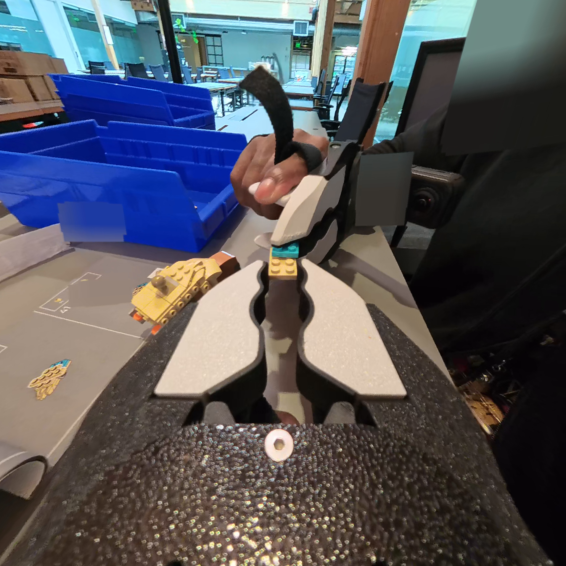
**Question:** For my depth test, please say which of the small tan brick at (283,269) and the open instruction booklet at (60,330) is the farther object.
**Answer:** the open instruction booklet

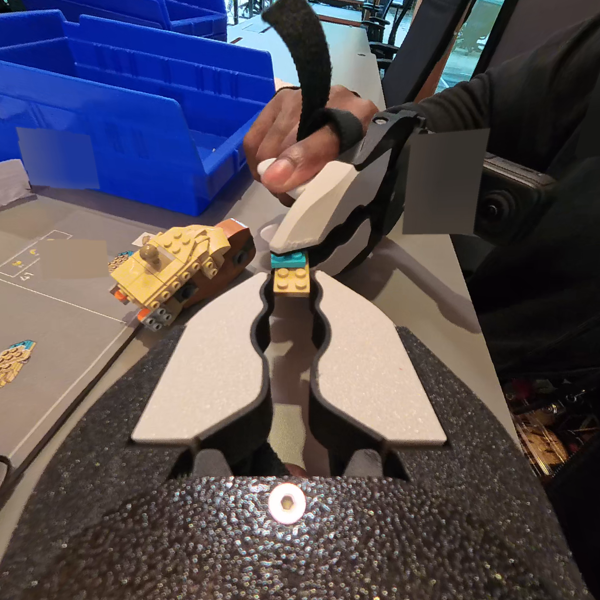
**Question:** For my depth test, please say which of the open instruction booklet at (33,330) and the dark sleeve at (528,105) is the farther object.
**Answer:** the dark sleeve

